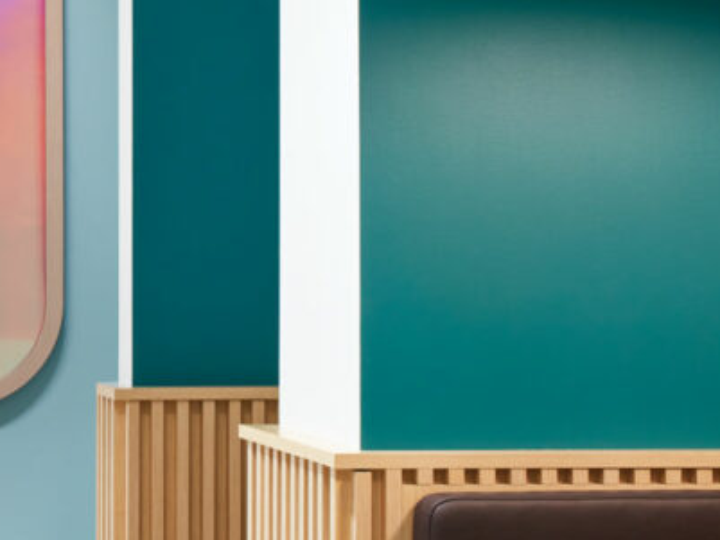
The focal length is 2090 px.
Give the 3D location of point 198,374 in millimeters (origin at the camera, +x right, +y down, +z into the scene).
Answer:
(-337, 218, 4355)

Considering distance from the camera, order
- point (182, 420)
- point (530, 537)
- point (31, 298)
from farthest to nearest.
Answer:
1. point (31, 298)
2. point (182, 420)
3. point (530, 537)

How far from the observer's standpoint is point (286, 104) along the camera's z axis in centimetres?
342

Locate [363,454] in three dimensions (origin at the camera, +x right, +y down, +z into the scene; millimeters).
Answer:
(5, 263, 2982)

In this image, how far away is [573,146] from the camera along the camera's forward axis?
3134mm

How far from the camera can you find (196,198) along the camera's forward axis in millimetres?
4340

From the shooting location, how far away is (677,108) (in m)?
3.16

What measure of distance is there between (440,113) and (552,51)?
20 centimetres

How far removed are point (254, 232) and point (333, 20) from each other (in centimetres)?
130

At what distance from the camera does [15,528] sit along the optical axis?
5.81 m

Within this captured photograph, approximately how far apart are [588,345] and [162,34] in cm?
155

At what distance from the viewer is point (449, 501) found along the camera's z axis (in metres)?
2.90

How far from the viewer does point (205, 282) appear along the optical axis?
4361mm

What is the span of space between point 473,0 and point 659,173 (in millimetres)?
384

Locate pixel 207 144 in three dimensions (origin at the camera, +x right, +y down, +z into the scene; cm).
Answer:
(-32, -26, 435)

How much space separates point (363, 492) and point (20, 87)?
310cm

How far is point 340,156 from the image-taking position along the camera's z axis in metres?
3.11

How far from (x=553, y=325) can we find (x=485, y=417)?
17 cm

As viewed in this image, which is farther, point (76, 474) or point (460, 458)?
point (76, 474)

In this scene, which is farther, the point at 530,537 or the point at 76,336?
the point at 76,336

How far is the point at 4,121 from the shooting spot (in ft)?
19.0

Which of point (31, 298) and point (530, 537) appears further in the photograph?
point (31, 298)

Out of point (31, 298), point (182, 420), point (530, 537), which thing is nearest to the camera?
point (530, 537)
